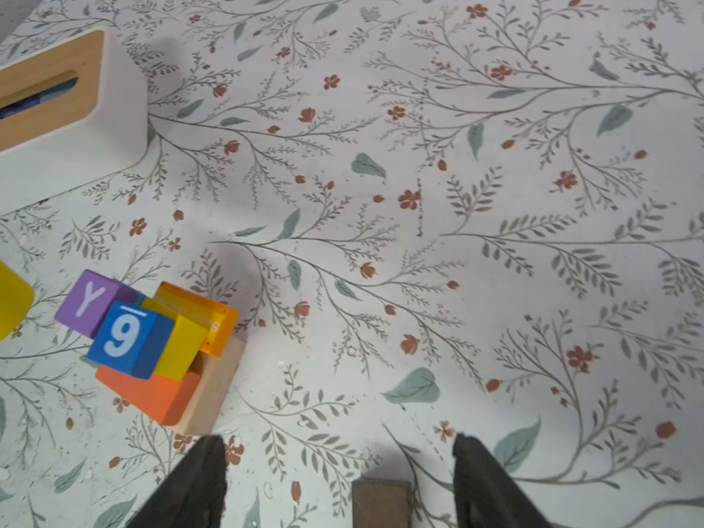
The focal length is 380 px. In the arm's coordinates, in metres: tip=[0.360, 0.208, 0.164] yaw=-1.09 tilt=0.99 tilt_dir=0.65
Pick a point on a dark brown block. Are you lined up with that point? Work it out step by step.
Dark brown block: at (382, 498)
Where the gripper would land if lowered straight down: (399, 461)
Gap right in the image ≈ -0.008 m
Gap up in the image ≈ -0.016 m
Image right, in the arm's axes = (cos(yaw), sin(yaw)) = (cos(-1.09), sin(-1.09)) = (0.462, -0.887)
Image up, in the arm's axes = (-sin(yaw), cos(yaw)) = (0.887, 0.462)
Move = gap right × image right + gap up × image up = -0.008 × (0.462, -0.887) + (-0.016) × (0.887, 0.462) = (-0.018, 0.000) m
Target = tip + move = (0.360, 0.208) + (-0.018, 0.000) = (0.342, 0.208) m
Length of the move = √((-0.018)² + 0.000²) = 0.018 m
Lined up (within 0.02 m)? 0.018 < 0.02, so yes
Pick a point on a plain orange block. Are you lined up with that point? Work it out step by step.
Plain orange block: at (160, 395)
Where the gripper would land if lowered straight down: (399, 461)
Gap right in the image ≈ -0.130 m
Gap up in the image ≈ 0.033 m
Image right, in the arm's axes = (cos(yaw), sin(yaw)) = (cos(-1.09), sin(-1.09)) = (0.462, -0.887)
Image up, in the arm's axes = (-sin(yaw), cos(yaw)) = (0.887, 0.462)
Move = gap right × image right + gap up × image up = -0.130 × (0.462, -0.887) + 0.033 × (0.887, 0.462) = (-0.031, 0.131) m
Target = tip + move = (0.360, 0.208) + (-0.031, 0.131) = (0.329, 0.339) m
Length of the move = √((-0.031)² + 0.131²) = 0.135 m
Lined up (within 0.02 m)? 0.135 ≥ 0.02, so no
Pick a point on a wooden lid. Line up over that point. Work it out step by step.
Wooden lid: at (72, 60)
Where the gripper would land if lowered straight down: (399, 461)
Gap right in the image ≈ -0.274 m
Gap up in the image ≈ 0.314 m
Image right, in the arm's axes = (cos(yaw), sin(yaw)) = (cos(-1.09), sin(-1.09)) = (0.462, -0.887)
Image up, in the arm's axes = (-sin(yaw), cos(yaw)) = (0.887, 0.462)
Move = gap right × image right + gap up × image up = -0.274 × (0.462, -0.887) + 0.314 × (0.887, 0.462) = (0.152, 0.388) m
Target = tip + move = (0.360, 0.208) + (0.152, 0.388) = (0.512, 0.596) m
Length of the move = √(0.152² + 0.388²) = 0.417 m
Already lined up (within 0.02 m)? 0.417 ≥ 0.02, so no
